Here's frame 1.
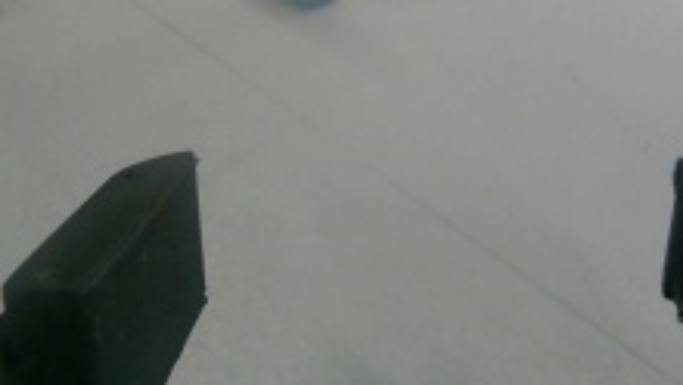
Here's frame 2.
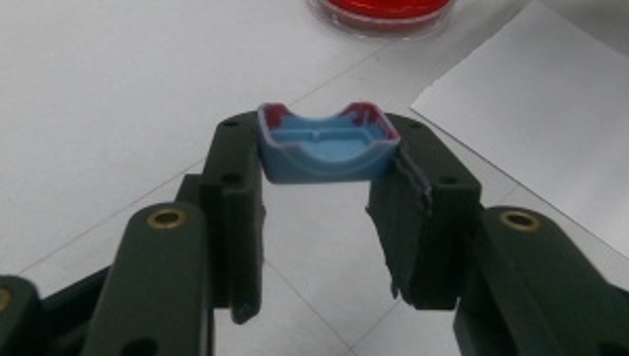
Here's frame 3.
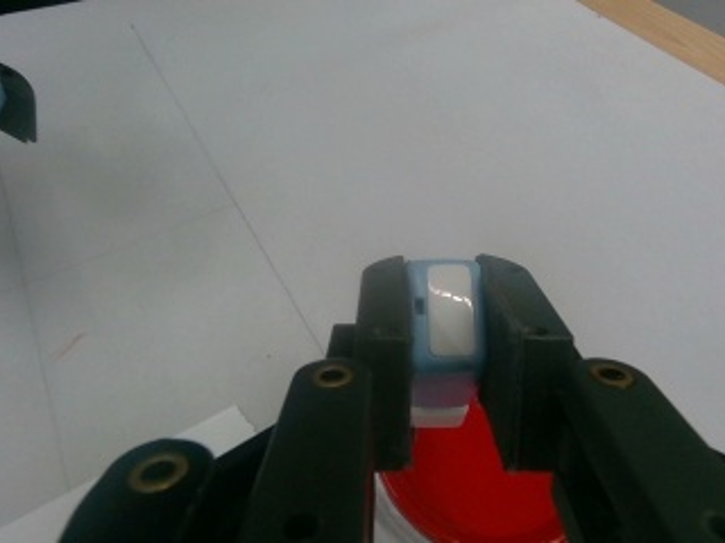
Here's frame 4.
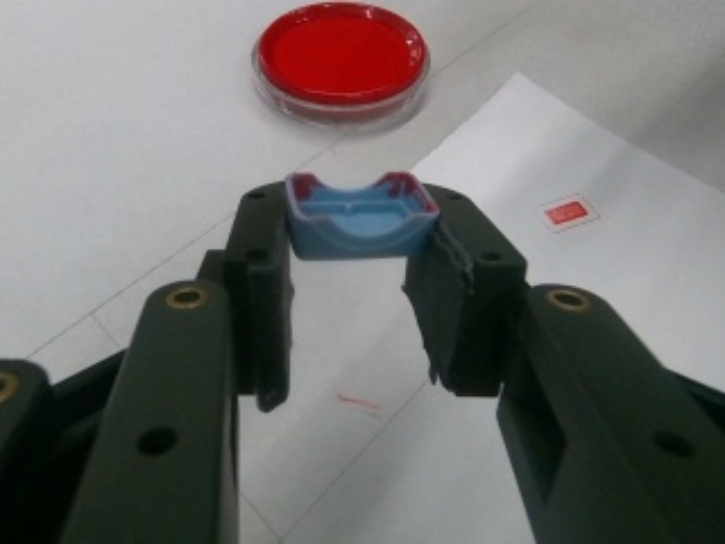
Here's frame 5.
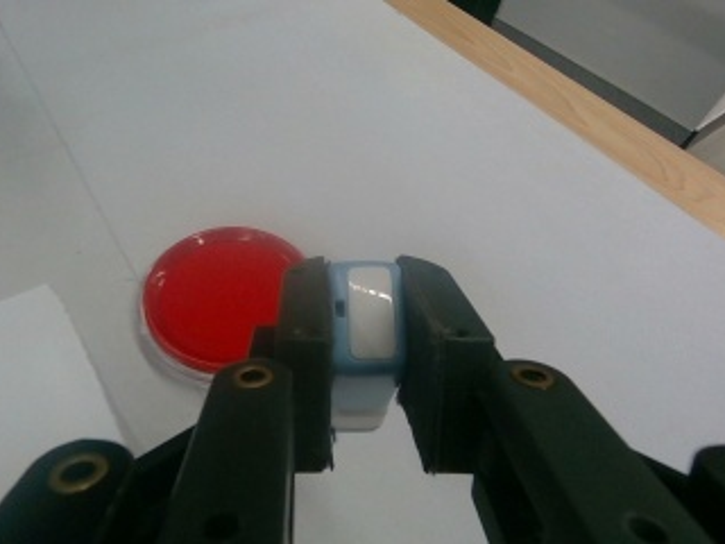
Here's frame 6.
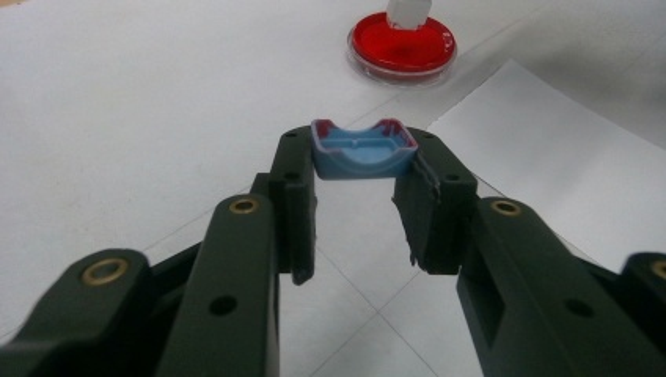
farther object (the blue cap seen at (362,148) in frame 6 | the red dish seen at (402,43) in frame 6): red dish
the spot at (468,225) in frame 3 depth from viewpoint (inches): 8.9
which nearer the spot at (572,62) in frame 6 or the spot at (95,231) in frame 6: spot at (95,231) in frame 6
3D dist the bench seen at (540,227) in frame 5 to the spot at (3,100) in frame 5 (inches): 13.0
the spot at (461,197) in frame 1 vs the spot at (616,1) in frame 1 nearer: spot at (461,197) in frame 1
